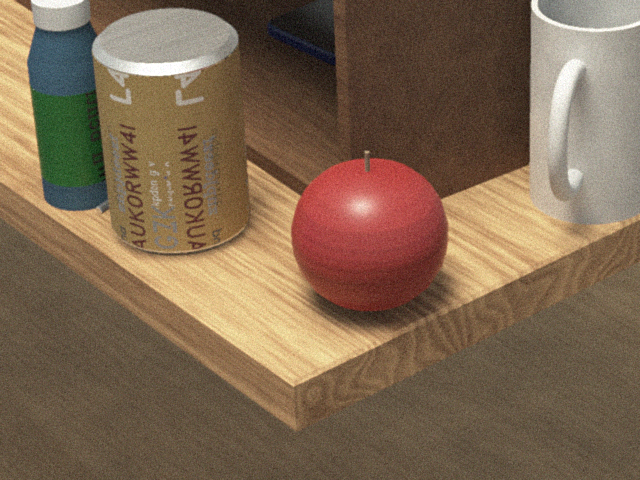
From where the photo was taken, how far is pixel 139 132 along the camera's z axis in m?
1.031

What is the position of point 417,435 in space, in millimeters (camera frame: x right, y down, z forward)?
(93, 186, 1962)

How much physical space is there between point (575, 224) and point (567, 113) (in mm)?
85

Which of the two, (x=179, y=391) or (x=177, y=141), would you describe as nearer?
(x=177, y=141)

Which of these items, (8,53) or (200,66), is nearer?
(200,66)

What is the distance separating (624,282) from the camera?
2.180 m

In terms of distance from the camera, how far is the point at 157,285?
1.046m

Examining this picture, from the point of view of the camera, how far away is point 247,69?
1.233m

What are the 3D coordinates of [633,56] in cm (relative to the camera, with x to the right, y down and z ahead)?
(15.7, -9.2, 103.3)

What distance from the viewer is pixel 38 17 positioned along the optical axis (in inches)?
42.01

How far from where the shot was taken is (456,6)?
1058mm

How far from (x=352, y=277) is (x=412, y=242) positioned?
3.3 centimetres

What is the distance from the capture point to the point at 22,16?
4.388 feet

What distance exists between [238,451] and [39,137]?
891mm

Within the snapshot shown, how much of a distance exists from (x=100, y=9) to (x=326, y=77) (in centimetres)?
18.2

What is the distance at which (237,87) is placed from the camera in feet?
3.429

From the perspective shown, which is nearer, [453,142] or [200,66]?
[200,66]

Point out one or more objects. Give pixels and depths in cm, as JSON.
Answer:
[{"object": "mug", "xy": [585, 109], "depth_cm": 104.5}]
